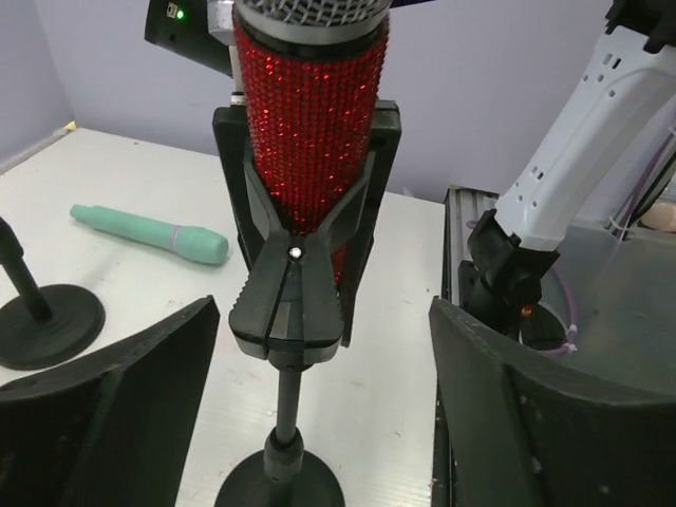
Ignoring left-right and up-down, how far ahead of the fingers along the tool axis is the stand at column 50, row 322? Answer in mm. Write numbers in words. One hundred forty-eight millimetres
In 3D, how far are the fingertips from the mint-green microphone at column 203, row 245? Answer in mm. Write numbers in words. Four hundred fifteen millimetres
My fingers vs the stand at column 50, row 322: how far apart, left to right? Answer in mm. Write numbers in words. Left: three hundred five millimetres
